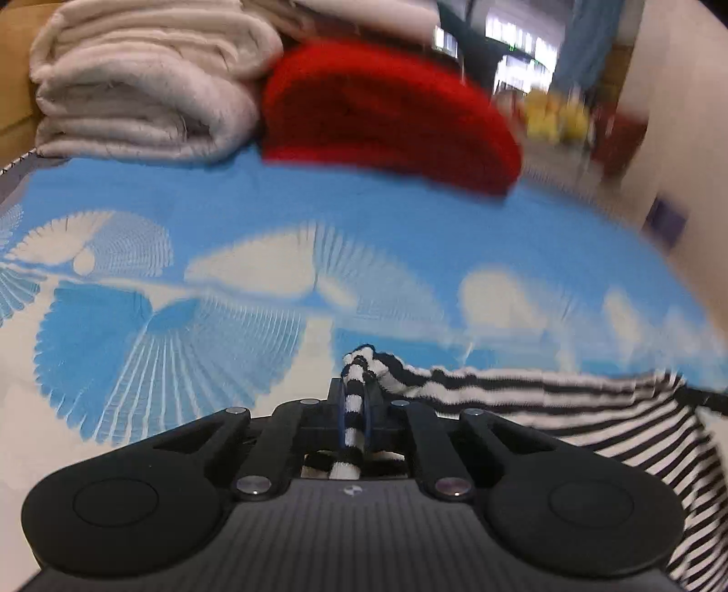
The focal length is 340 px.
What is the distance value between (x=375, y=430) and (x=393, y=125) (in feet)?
2.017

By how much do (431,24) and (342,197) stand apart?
0.450 meters

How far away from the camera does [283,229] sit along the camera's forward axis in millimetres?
422

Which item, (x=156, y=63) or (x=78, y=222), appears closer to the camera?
(x=78, y=222)

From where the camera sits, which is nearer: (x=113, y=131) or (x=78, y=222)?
(x=78, y=222)

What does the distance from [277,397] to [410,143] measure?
0.564 m

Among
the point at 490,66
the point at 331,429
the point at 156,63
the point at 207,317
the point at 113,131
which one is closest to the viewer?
the point at 331,429

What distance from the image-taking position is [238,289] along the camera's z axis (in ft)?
1.033

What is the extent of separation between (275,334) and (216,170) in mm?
398

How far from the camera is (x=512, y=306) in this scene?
0.411 m

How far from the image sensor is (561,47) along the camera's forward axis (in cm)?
130.1

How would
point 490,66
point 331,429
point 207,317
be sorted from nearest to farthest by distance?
point 331,429
point 207,317
point 490,66

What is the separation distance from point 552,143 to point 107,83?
58.51 inches

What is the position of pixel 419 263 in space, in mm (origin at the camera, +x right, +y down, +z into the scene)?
(82, -52, 433)

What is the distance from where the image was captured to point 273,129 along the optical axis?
0.570 m

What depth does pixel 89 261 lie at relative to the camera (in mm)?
297

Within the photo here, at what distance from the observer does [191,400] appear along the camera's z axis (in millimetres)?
219

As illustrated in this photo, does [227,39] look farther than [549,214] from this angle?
No

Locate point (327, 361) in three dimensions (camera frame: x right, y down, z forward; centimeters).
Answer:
(-2.4, 4.8, 28.0)

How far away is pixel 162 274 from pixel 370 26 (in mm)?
624

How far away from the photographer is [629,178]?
1.177 metres

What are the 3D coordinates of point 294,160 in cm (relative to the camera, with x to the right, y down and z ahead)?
(-11.8, -27.5, 60.9)

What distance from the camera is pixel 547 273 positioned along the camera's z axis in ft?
1.688
